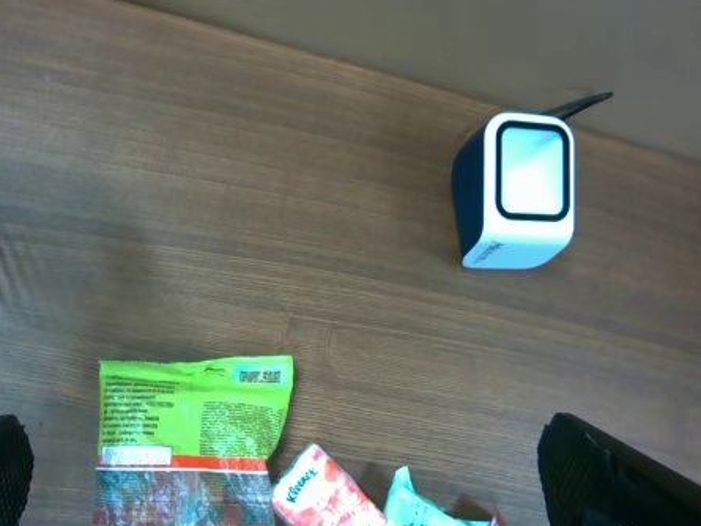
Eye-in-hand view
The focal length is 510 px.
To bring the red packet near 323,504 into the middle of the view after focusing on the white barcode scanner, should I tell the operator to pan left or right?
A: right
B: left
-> B
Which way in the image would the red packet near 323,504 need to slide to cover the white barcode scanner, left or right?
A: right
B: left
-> A
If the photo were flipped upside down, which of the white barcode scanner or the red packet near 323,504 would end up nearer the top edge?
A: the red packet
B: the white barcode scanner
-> A
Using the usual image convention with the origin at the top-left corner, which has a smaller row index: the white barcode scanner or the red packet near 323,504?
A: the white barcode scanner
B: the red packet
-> A
